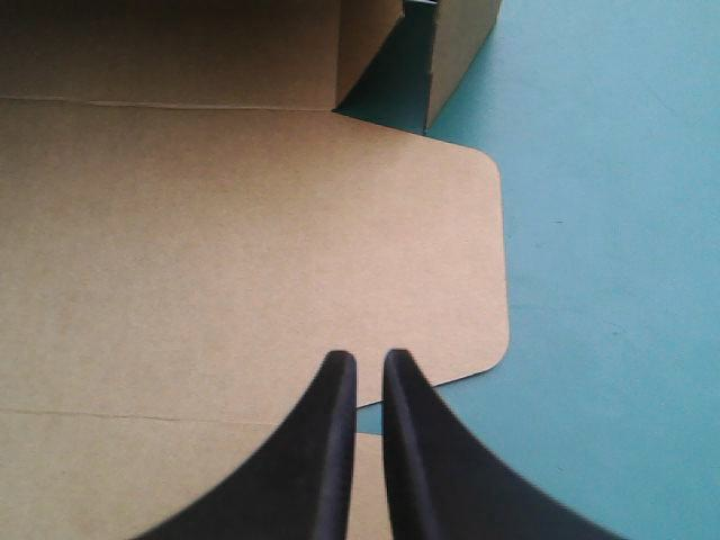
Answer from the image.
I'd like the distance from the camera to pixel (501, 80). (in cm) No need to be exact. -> Looks like 34 centimetres.
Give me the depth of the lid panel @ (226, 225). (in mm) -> The depth is 308 millimetres.
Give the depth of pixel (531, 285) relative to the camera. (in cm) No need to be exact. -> It's about 29 centimetres away.
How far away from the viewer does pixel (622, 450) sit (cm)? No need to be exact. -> Its depth is about 26 centimetres.
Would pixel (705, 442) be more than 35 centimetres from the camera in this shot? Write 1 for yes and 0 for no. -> 0
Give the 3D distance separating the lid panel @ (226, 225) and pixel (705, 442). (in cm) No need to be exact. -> Roughly 26 centimetres in a straight line.
